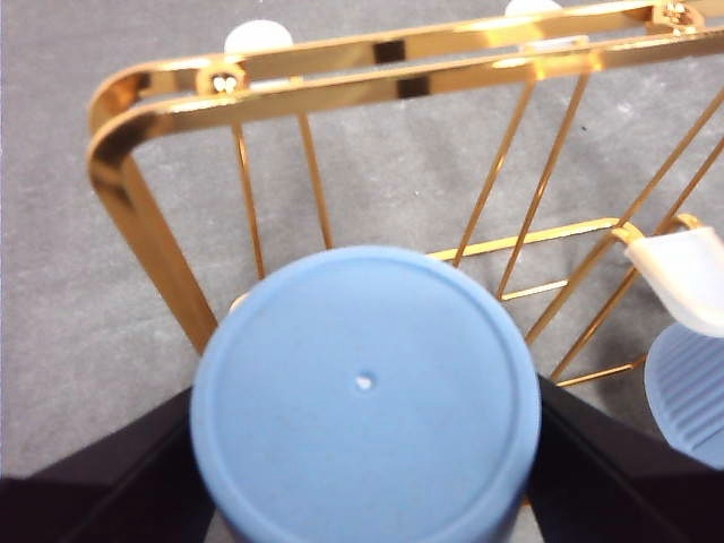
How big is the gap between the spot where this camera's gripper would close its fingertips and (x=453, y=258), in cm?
16.9

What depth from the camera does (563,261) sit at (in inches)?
11.54

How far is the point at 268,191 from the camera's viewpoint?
320mm

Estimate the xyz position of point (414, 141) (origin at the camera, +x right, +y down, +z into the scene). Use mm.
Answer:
(30, -89, 349)

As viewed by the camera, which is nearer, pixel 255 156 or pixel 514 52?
pixel 514 52

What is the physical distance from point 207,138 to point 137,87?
26.2cm

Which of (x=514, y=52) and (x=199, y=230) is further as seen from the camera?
(x=199, y=230)

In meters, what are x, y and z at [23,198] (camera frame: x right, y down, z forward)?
(-0.210, -0.045, 0.312)

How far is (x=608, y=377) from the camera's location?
0.834 feet

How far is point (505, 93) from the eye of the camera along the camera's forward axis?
379mm

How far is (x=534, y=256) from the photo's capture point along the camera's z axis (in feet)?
0.970

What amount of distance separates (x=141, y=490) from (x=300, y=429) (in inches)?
1.22

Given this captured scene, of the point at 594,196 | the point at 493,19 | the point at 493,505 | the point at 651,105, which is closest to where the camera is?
the point at 493,505

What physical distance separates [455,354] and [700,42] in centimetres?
7.9

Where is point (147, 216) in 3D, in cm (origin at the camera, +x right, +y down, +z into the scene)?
(-4.9, -1.2, 11.3)

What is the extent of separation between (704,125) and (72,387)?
42.0cm

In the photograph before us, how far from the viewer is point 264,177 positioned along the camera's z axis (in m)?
0.327

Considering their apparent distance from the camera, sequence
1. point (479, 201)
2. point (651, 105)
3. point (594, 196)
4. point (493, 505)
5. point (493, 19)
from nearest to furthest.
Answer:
point (493, 505)
point (493, 19)
point (479, 201)
point (594, 196)
point (651, 105)

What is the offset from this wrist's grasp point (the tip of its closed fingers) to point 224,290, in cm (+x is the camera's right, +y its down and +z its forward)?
(-7.9, -1.7, 14.5)

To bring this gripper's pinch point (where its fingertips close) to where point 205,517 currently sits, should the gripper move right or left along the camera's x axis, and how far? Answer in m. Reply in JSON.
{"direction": "left", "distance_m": 0.034}

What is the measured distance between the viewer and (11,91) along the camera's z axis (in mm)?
370

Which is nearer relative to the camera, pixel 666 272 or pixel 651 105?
pixel 666 272

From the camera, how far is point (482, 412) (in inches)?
3.60

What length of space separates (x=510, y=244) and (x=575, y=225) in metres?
0.044

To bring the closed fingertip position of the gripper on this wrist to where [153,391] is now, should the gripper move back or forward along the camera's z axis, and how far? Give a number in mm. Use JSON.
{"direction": "forward", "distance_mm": 112}

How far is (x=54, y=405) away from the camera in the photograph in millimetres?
240

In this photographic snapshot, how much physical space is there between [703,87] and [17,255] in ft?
1.564
